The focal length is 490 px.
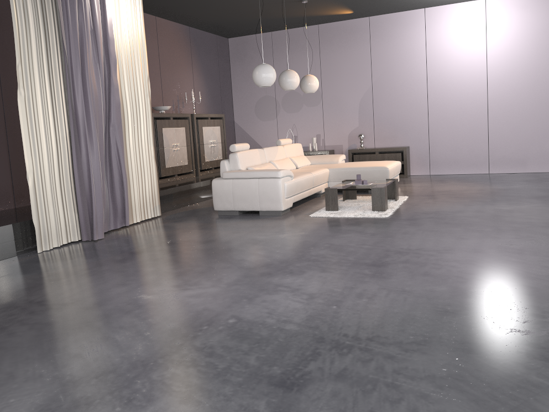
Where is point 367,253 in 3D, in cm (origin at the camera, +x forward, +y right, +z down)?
(381, 72, 37)

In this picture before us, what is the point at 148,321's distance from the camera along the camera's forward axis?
271 cm

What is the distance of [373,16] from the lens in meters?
8.96

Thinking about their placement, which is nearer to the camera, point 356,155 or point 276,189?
point 276,189

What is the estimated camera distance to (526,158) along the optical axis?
8360 mm

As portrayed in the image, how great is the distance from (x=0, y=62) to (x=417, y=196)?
17.4 ft

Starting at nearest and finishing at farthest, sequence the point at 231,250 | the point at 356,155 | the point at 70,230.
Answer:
the point at 231,250 → the point at 70,230 → the point at 356,155

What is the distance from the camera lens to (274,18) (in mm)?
8641

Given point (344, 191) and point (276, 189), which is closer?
point (276, 189)

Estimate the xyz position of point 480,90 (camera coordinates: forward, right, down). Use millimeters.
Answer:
(8453, 3599, -2016)

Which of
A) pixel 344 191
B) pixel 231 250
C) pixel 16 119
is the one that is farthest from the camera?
pixel 344 191

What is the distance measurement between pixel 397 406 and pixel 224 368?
0.73 m

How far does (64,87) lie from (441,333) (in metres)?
4.20

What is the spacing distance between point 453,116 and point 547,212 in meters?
4.13

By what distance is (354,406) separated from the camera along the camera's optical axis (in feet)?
5.79

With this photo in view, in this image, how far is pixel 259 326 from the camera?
2.53 metres

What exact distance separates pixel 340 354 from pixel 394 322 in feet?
1.46

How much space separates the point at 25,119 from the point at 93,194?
942 mm

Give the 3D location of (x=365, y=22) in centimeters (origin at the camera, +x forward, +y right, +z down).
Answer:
(903, 170, -344)

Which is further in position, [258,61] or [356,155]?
[258,61]

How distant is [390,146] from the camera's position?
9.23 metres

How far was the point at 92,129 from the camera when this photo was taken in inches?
193

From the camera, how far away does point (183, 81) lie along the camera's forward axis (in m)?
8.71
